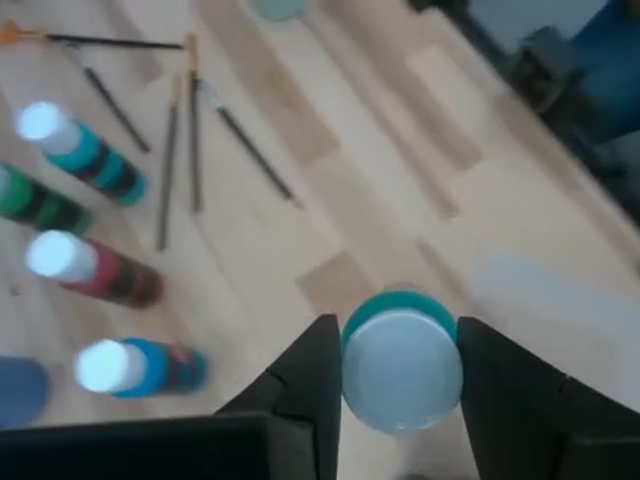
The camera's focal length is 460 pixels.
Q1. To get the blue white-capped bottle seen at (79,153) more centred, should the arm rotate the camera a bit right?
A1. no

Q2. In a y-up frame laid over the photo, is the y component of the offset vector from the blue white-capped bottle seen at (79,153) toward the white cap seen at (59,259) positive or negative?
A2. negative

Q3. Which side of the image centre is crowded by the small red bottle seen at (95,273), right or left?
A3. left

